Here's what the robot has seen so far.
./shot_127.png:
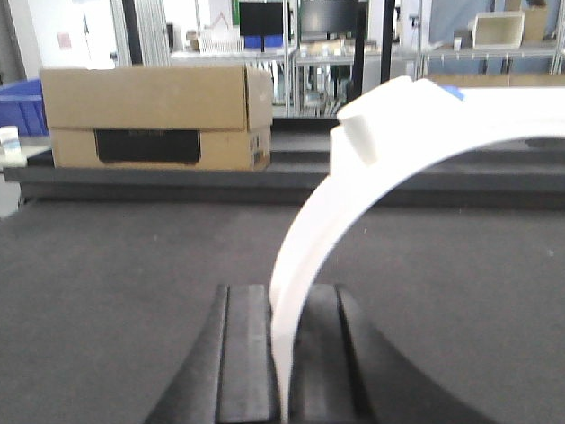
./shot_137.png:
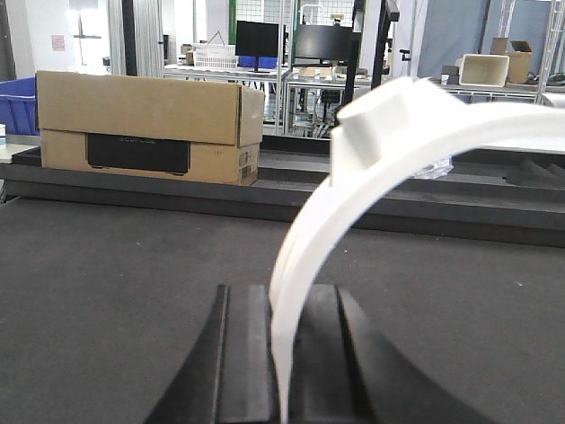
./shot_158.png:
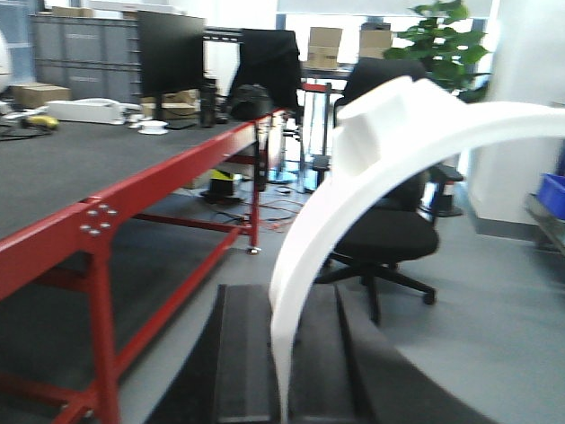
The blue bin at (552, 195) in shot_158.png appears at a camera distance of 2.475m.
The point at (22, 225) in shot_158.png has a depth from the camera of 0.837m.
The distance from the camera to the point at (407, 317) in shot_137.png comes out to 0.662m.
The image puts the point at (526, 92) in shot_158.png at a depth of 2.658m.
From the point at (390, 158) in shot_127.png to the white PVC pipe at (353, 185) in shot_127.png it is 0.009m.
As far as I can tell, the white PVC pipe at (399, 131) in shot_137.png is 0.090m from the camera.
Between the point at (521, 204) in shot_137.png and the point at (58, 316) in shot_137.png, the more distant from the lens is the point at (521, 204) in shot_137.png.
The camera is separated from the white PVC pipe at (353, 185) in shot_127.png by 0.093m.
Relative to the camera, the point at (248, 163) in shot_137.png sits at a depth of 1.052m.
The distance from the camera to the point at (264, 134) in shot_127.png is 1.058m.
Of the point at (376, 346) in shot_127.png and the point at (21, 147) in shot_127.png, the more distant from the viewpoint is the point at (21, 147) in shot_127.png.
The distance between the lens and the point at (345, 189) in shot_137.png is 0.092m.
